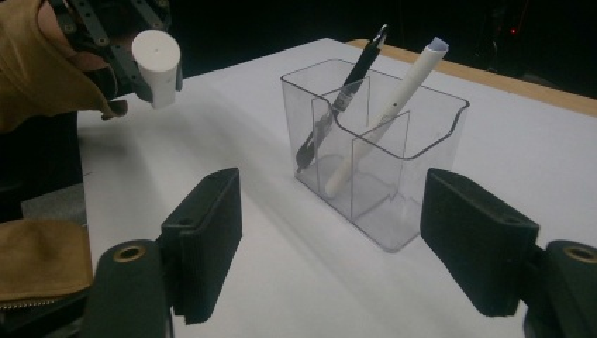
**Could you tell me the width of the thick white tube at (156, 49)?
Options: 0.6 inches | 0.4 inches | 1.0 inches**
1.0 inches

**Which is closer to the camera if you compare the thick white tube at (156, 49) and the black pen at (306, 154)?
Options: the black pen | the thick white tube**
the thick white tube

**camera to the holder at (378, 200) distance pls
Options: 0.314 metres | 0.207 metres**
0.207 metres

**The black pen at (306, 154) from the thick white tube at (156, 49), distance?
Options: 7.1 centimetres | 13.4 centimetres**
13.4 centimetres

